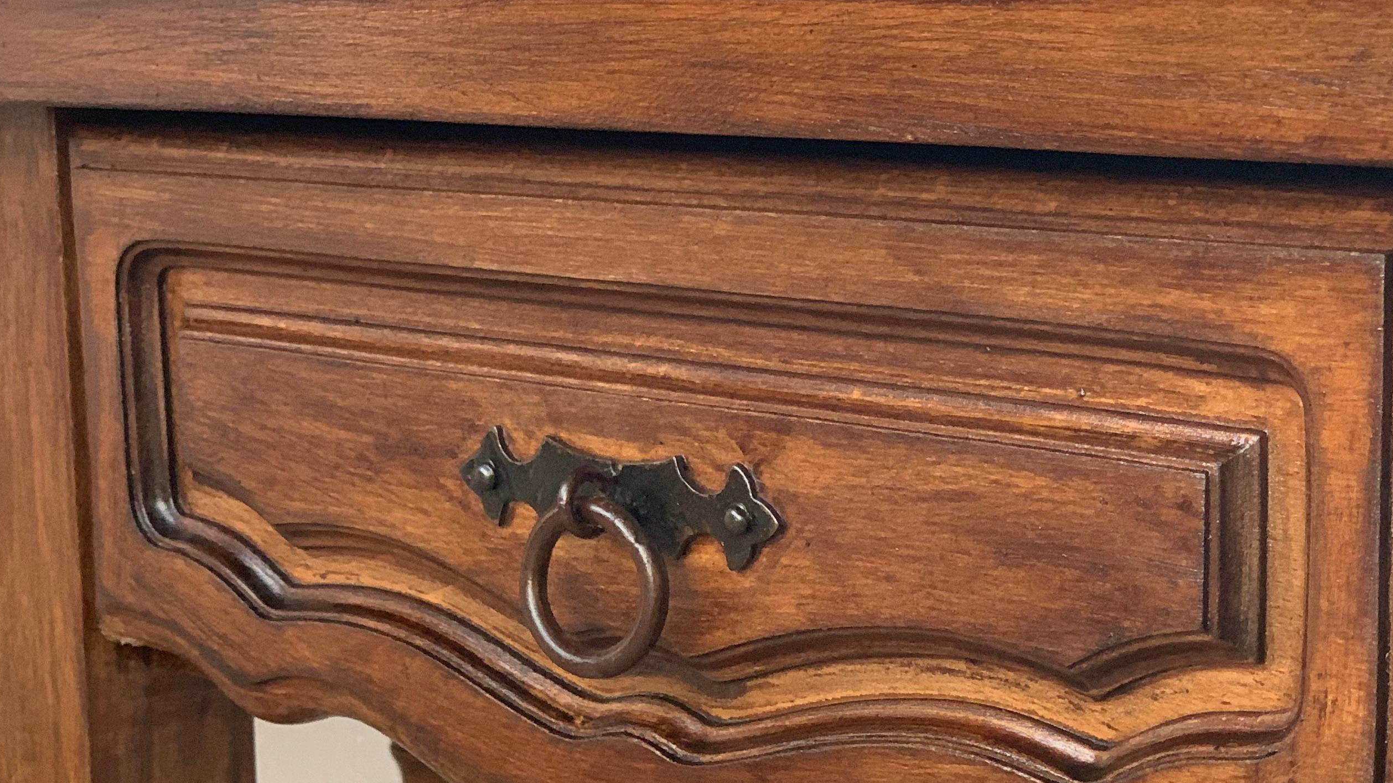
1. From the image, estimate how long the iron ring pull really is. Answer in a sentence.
Physically, the iron ring pull is about 2.0 in in length.
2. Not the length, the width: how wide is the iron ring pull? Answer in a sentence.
From the image, the width of the iron ring pull is estimated at 1.4 in.
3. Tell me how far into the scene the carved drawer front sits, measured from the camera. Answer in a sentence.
The carved drawer front appears at a camera distance of 36.8 in.
